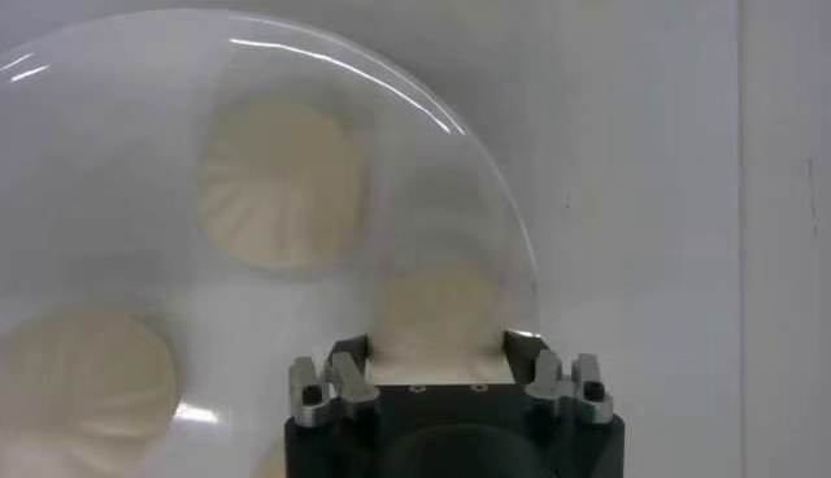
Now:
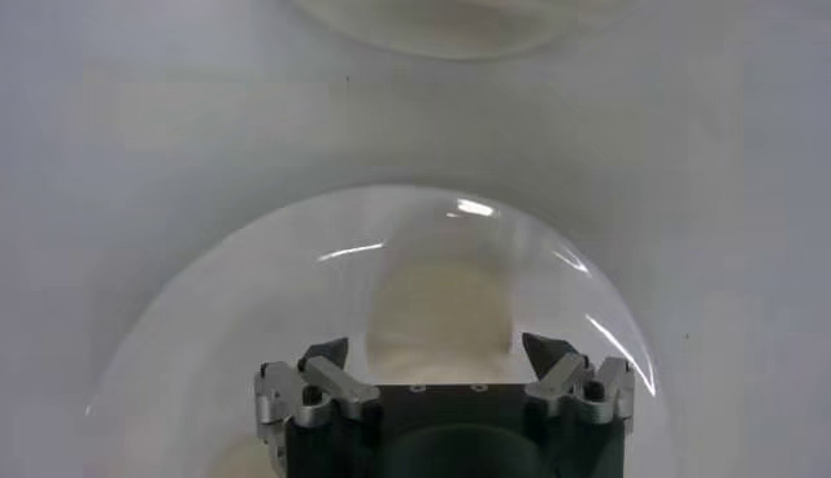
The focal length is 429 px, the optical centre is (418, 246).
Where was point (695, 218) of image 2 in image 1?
[564, 78]
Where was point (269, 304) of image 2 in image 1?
[64, 149]
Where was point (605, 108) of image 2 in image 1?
out of view
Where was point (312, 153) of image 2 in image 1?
out of view
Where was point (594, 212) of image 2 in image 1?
[455, 66]
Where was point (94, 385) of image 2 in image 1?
out of view
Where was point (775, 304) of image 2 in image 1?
[648, 170]
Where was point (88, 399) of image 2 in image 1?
out of view
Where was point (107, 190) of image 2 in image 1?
out of view
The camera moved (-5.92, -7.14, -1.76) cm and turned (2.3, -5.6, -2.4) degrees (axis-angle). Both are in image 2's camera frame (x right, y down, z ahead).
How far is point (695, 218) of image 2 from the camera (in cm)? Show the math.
Same point in image 1: (564, 78)
Lens distortion: small
Without the rotation = (564, 78) rotated by (-2.3, 5.6, 2.4) degrees = (617, 99)
Shift in y = 99 - 218 = -119 px
Pixels from centre = 99 - 246 = -147 px
Depth = (focal length * move down - pixels from centre * move ahead) / shift = (429 * (-7.14) - (-147) * (-1.76)) / (-119) = (-3063.06 - 258.72) / (-119) = -3321.78 / (-119) = 27.9 cm
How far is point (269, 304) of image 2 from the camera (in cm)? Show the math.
Same point in image 1: (64, 149)
Lens distortion: small
Without the rotation = (64, 149) rotated by (-2.3, 5.6, 2.4) degrees = (136, 160)
Shift in y = 160 - 304 = -144 px
Pixels from centre = 160 - 246 = -86 px
Depth = (focal length * move down - pixels from centre * move ahead) / shift = (429 * (-7.14) - (-86) * (-1.76)) / (-144) = (-3063.06 - 151.36) / (-144) = -3214.42 / (-144) = 22.3 cm
